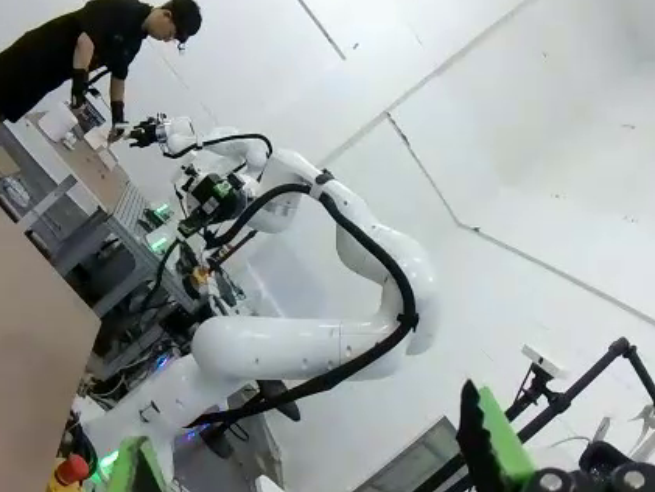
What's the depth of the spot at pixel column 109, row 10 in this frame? 2.20 meters, roughly.
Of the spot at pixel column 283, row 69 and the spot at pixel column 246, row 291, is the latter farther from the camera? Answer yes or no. no
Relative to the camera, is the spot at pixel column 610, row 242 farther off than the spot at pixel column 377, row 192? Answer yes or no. no
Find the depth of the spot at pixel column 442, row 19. The depth is 4.17 meters.
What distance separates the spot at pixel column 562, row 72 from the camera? Maybe 4.50 meters.
